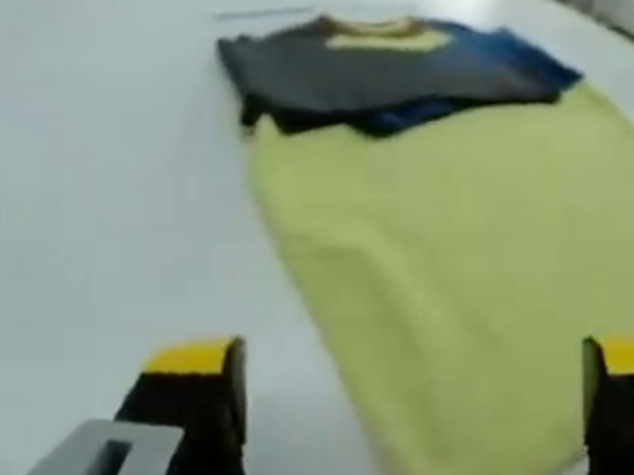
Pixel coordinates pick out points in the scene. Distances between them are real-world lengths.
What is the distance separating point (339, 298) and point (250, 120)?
0.460ft

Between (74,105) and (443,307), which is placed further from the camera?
(74,105)

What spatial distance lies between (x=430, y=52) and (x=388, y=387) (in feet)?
1.072

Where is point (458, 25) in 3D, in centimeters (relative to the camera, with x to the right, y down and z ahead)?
(16.9, -26.2, 42.6)

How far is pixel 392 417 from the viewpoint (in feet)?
0.459

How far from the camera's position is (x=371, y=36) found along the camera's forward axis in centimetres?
37.5

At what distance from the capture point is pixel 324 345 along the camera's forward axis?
6.35 inches

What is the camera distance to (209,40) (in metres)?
0.366

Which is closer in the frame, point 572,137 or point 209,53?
point 572,137

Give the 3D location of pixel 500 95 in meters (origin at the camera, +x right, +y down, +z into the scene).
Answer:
(0.152, -0.118, 0.298)

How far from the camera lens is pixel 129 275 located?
0.180 m

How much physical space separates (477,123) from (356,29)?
0.193 m

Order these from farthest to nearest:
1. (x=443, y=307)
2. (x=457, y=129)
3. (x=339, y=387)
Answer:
(x=457, y=129) → (x=443, y=307) → (x=339, y=387)

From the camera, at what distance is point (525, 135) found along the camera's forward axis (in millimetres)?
269

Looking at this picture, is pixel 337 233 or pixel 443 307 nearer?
pixel 443 307

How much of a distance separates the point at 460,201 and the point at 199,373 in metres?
0.174

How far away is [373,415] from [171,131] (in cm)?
21.4

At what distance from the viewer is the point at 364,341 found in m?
0.161

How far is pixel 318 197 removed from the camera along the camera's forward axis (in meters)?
0.215

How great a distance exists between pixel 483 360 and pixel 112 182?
221 mm

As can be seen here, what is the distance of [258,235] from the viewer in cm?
20.0

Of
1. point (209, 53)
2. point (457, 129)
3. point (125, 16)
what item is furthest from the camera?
point (125, 16)

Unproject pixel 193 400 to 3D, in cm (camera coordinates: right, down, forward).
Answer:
(-3.0, 3.9, 8.7)
